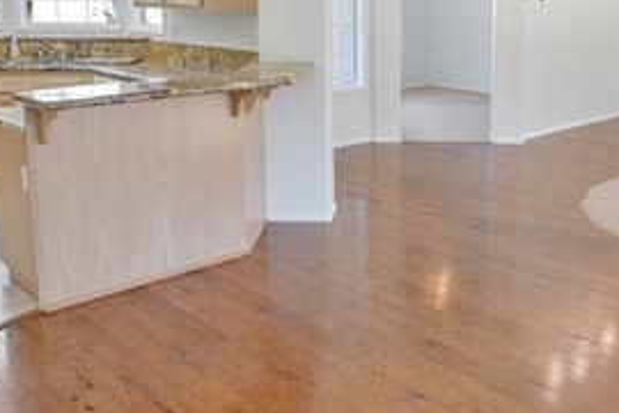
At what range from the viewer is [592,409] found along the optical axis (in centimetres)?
297

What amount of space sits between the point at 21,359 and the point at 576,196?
12.6 ft

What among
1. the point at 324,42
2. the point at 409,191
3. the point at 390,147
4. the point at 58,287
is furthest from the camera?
the point at 390,147

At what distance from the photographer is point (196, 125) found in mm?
4400

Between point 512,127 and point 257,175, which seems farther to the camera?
point 512,127

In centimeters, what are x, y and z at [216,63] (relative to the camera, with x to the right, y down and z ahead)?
(-69, -112, 620)

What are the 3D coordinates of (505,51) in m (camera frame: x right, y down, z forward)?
(1.91, -1.50, 7.41)

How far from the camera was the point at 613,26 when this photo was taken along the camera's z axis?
28.0ft

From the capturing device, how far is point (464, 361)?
11.1ft

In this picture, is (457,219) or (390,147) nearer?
(457,219)

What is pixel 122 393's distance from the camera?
3300 mm

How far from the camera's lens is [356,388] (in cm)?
322

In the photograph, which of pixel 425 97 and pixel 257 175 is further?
pixel 425 97

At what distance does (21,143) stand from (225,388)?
5.31ft

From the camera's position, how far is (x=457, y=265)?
4.46 metres

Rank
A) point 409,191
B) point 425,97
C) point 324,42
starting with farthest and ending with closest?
1. point 425,97
2. point 409,191
3. point 324,42

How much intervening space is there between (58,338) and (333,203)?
2.17 m

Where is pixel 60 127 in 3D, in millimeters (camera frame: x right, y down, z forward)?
(-1140, -389, 3937)

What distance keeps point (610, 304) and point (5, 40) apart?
5.53 meters

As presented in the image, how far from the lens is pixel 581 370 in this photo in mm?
3247

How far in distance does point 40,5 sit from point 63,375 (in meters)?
4.70

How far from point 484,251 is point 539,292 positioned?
0.67 m

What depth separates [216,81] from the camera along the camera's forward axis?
14.6ft
